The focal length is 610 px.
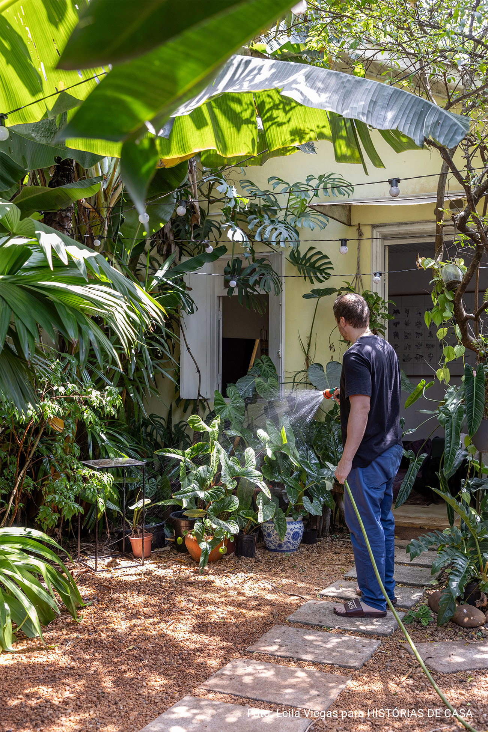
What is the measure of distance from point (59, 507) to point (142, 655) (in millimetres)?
1246

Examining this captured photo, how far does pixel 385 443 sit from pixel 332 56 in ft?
10.5

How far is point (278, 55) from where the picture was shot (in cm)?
450

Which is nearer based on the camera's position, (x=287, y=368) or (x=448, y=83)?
(x=448, y=83)

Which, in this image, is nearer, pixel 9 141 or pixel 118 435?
pixel 9 141

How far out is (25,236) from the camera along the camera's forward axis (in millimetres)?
2545

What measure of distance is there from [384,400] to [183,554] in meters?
2.17

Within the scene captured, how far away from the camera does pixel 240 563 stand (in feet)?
14.4

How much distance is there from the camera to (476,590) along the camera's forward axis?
3.14 metres

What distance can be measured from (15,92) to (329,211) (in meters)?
3.49

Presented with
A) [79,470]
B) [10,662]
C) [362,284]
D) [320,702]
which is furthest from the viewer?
[362,284]

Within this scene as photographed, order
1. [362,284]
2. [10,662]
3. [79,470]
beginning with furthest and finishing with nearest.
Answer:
[362,284]
[79,470]
[10,662]

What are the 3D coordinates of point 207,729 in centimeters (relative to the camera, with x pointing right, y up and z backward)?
(-12, -124, -208)

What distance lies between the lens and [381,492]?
3279mm

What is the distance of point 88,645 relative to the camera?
2.90 meters

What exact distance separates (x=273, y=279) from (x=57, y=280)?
143 inches

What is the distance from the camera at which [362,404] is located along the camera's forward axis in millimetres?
3156

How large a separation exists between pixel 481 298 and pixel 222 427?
4.82 metres

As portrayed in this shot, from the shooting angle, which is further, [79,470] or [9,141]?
[79,470]

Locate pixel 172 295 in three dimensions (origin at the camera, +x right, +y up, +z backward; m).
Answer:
(-0.59, 0.58, -5.06)

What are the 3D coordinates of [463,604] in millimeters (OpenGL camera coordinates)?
(1122, -1218, -3127)

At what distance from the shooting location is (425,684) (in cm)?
241

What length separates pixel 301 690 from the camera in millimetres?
2363
